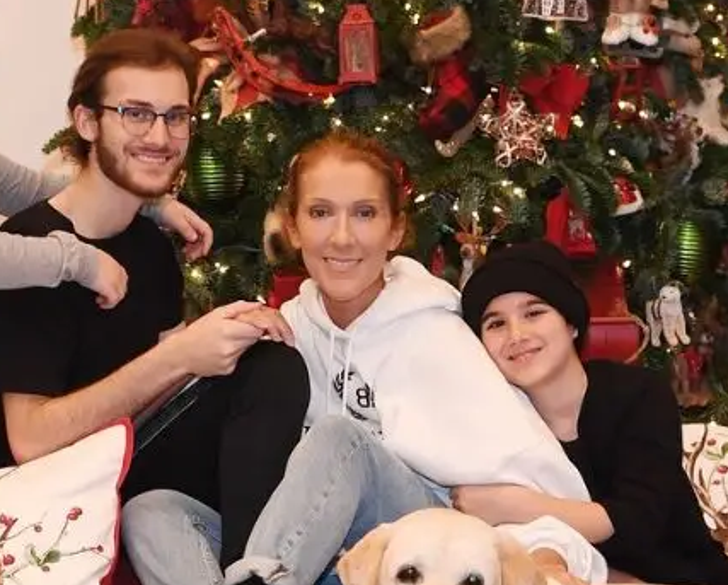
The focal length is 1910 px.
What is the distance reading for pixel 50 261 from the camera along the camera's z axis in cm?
354

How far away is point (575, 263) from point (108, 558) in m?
2.01

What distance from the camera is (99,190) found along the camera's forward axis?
3818 millimetres

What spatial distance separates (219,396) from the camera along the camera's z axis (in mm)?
3774

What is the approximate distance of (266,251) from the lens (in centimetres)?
496

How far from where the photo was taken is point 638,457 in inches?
143

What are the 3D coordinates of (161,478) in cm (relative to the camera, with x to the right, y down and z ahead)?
(-40, 37, 379)

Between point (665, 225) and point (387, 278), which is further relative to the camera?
point (665, 225)

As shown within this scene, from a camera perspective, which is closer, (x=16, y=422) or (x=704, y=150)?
(x=16, y=422)

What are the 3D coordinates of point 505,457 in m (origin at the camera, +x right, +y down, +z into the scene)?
(0.26, 0.31, 3.55)

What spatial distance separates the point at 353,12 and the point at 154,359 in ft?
5.47

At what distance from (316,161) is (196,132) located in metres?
1.45

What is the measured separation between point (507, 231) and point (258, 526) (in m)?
1.72

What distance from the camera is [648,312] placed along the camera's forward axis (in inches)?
208

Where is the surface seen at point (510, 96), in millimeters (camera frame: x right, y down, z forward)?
(386, -515, 5063)

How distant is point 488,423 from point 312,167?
62 cm

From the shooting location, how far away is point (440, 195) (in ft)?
16.4

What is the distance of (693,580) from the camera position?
3.67 metres

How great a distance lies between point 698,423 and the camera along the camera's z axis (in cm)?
472

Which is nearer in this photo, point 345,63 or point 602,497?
point 602,497

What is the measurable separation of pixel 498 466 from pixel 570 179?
163cm
